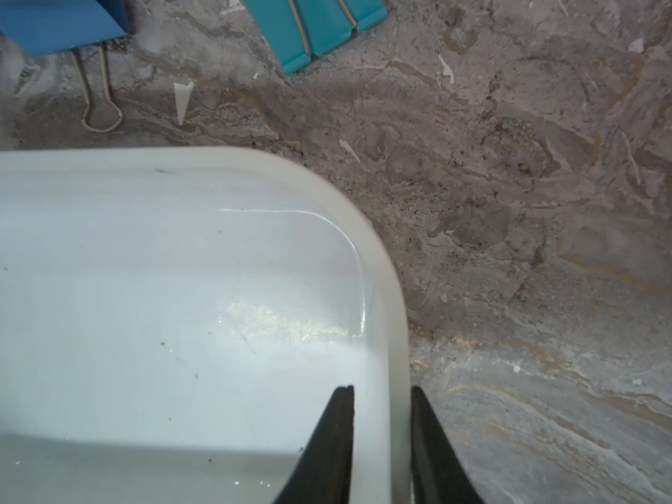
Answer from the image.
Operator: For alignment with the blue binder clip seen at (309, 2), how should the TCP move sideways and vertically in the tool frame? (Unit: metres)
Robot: left by 0.031; up by 0.110
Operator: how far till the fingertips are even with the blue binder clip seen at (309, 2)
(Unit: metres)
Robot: 0.087
